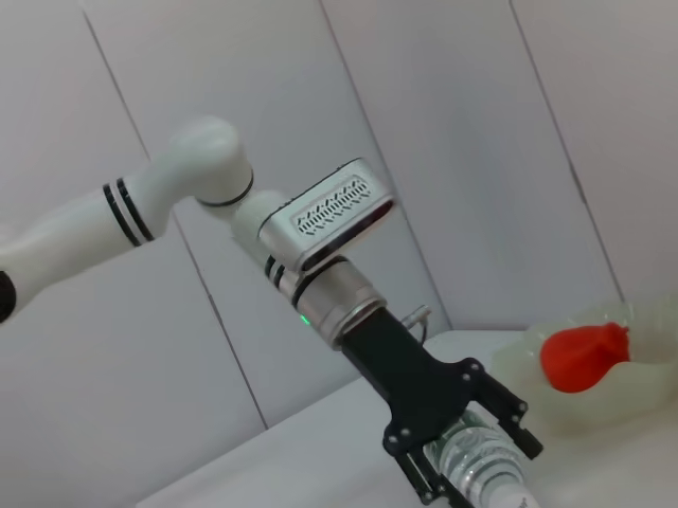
**Question:** How much farther from the viewer is pixel (659, 297) than the bottle at (479, 468), in centimetres? Answer in a sentence.
**Answer:** In this image, pixel (659, 297) is behind the bottle at (479, 468) by roughly 25.4 cm.

**Question:** How much farther from the viewer is pixel (176, 275) than pixel (610, 121), in centimetres? Answer in a sentence.
**Answer:** In this image, pixel (176, 275) is behind pixel (610, 121) by roughly 26.9 cm.

**Question:** How much farther from the viewer is pixel (286, 424) than pixel (445, 452), in centimetres? Answer in a sentence.
**Answer:** In this image, pixel (286, 424) is behind pixel (445, 452) by roughly 46.4 cm.

**Question:** Pixel (341, 421) — depth, in centimetres? Answer in a sentence.
**Answer:** Seen from the camera, pixel (341, 421) lies at a depth of 85.9 cm.

**Question:** Checking: how far is pixel (138, 147) from my camera right now, in centimetres? Answer in a sentence.
**Answer:** The distance between the lens and pixel (138, 147) is 93.1 cm.

**Question:** The bottle at (479, 468) from pixel (659, 297), distance, in centimetres? Answer in a sentence.
**Answer:** The bottle at (479, 468) and pixel (659, 297) are 37.0 cm apart.

